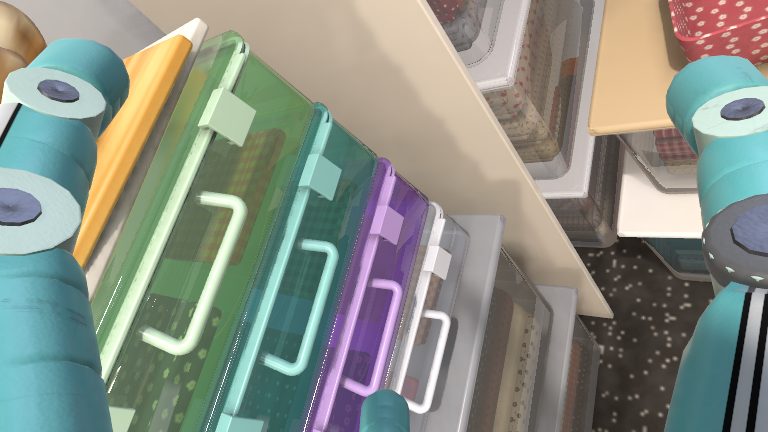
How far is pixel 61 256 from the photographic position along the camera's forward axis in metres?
0.07

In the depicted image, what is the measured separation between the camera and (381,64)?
2.053 ft

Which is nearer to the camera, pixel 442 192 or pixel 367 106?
pixel 367 106

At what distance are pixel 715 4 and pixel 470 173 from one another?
0.39 metres

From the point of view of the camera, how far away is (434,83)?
2.046 feet

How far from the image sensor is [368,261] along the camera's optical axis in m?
0.48

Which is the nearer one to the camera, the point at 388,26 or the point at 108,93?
the point at 108,93

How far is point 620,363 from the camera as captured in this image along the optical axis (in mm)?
1078

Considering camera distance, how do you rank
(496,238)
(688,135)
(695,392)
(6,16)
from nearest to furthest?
(695,392)
(688,135)
(6,16)
(496,238)

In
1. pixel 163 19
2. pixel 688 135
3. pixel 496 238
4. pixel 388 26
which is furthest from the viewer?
pixel 163 19

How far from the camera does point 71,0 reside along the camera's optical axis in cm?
66.6

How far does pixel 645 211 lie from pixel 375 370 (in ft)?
2.01

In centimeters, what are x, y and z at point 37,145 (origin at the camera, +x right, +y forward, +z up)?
(-5.6, 7.8, 1.1)

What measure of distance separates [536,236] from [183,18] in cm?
68.9

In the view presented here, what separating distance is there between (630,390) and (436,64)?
87.0cm

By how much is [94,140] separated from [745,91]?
0.13m

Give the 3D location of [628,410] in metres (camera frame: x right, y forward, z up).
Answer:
(0.529, 1.033, -0.421)

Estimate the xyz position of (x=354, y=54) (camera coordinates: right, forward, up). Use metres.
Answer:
(-0.039, 0.626, 0.212)

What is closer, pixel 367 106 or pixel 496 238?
pixel 496 238

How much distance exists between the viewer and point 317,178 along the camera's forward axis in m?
0.42

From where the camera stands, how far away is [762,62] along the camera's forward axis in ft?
1.80

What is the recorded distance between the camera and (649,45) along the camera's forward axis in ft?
2.13

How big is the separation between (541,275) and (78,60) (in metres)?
1.04
